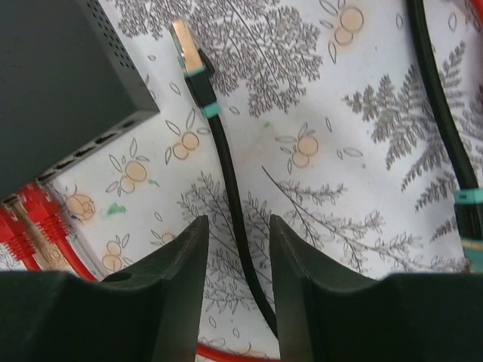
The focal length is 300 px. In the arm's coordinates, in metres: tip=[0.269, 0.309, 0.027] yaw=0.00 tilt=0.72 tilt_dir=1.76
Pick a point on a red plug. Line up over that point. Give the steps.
Red plug: pixel (13, 237)
Spot straight below the gripper: (242, 217)
Error right in the image ≈ -0.132 m
Error up in the image ≈ -0.015 m
Image right, in the arm's axes = (cos(yaw), sin(yaw)) = (cos(0.00), sin(0.00)) = (1.000, 0.000)
Image up, in the arm's axes = (-sin(yaw), cos(yaw)) = (0.000, 1.000)
Move = error right * image right + error up * image up = -0.132 * (1.000, 0.000) + (-0.015) * (0.000, 1.000) = (-0.132, -0.015) m
Target = tip + move = (0.269, 0.309) + (-0.132, -0.015) = (0.137, 0.294) m
Length of the move = sqrt((-0.132)^2 + (-0.015)^2) = 0.133 m
Lined up already (within 0.02 m)? 0.133 >= 0.02, so no
